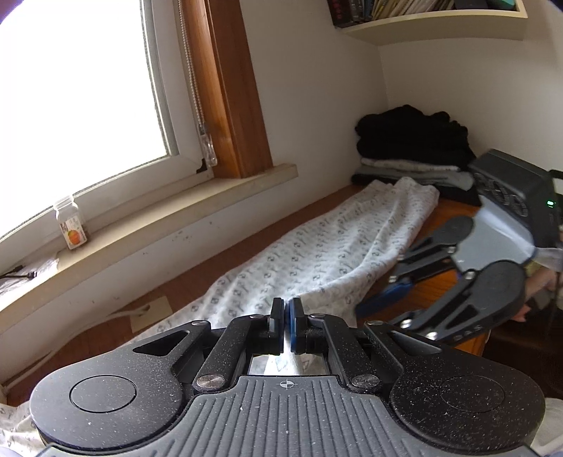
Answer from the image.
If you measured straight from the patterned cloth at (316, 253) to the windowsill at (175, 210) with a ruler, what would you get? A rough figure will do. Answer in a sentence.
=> My estimate is 222 millimeters.
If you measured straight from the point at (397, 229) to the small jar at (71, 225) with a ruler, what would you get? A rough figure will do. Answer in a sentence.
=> My estimate is 520 millimeters.
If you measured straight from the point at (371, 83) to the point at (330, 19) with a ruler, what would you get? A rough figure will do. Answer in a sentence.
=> My estimate is 256 millimeters.
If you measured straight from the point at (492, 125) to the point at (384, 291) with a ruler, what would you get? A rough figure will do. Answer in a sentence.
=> My estimate is 740 millimeters.
